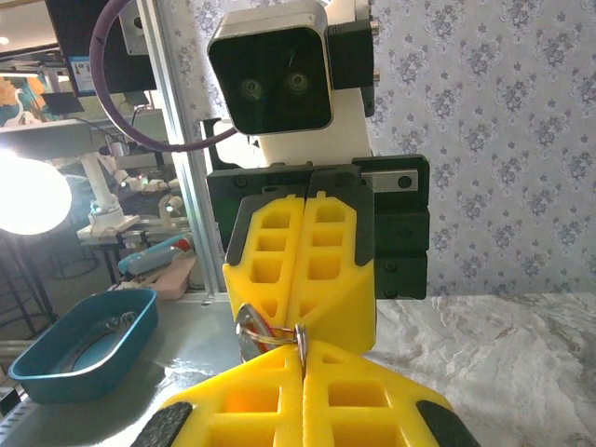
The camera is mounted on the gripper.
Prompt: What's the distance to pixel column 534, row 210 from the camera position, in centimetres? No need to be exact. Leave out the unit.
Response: 68

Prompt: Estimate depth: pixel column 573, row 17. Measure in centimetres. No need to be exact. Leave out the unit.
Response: 56

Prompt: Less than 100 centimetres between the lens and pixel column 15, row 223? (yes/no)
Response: yes

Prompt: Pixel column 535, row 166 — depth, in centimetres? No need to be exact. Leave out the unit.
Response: 65

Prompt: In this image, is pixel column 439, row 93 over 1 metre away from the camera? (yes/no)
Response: no

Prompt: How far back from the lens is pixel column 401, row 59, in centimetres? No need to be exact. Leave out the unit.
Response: 62

